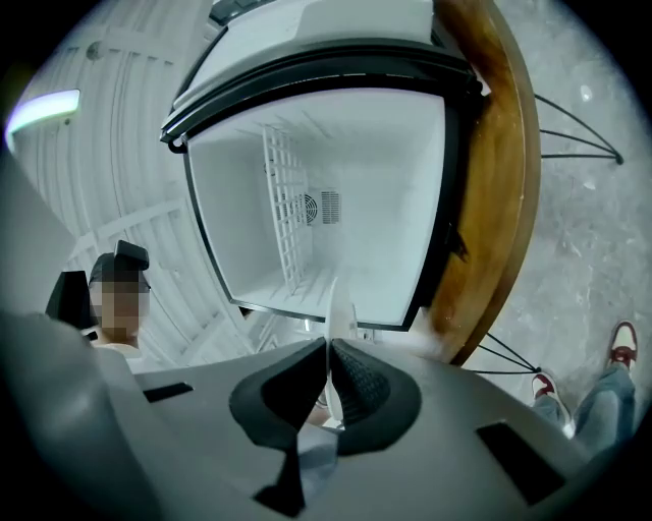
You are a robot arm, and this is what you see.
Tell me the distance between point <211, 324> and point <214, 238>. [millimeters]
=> around 2976 millimeters
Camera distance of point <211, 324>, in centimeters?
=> around 236.5 centimeters
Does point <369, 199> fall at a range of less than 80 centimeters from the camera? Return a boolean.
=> true
